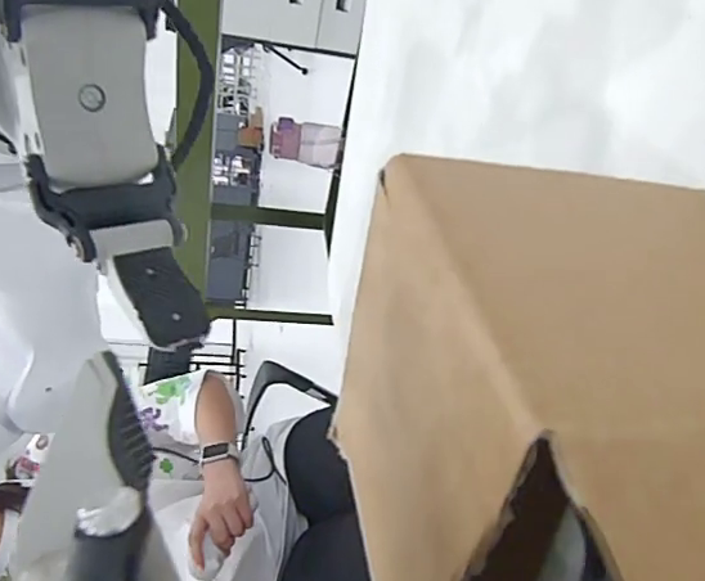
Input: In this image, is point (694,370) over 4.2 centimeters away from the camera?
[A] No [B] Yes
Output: B
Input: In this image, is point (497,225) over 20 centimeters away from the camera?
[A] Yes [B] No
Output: B
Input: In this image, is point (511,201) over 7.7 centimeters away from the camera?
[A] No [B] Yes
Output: B
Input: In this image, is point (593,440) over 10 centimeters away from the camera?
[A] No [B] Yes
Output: A
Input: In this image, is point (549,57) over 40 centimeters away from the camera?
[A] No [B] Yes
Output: A
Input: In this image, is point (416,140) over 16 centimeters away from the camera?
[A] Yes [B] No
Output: A
